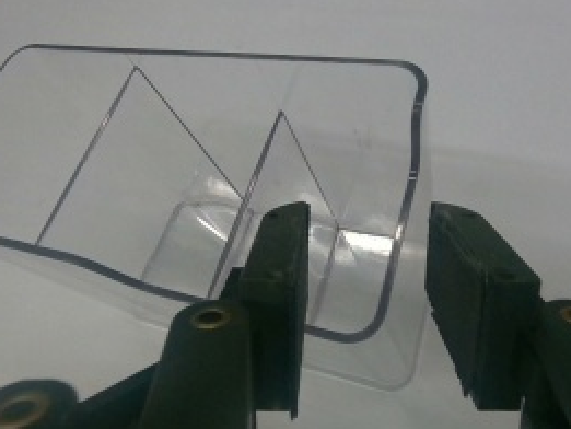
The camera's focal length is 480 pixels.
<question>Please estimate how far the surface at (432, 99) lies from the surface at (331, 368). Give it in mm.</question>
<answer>131 mm</answer>
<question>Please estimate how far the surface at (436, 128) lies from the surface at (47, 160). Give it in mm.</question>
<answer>157 mm</answer>
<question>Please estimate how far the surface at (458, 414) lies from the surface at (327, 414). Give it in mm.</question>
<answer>47 mm</answer>
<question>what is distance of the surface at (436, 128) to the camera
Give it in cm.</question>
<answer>21.3 cm</answer>
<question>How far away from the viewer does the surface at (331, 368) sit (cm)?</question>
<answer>18.0 cm</answer>
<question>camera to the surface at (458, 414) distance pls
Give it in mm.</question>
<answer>158 mm</answer>
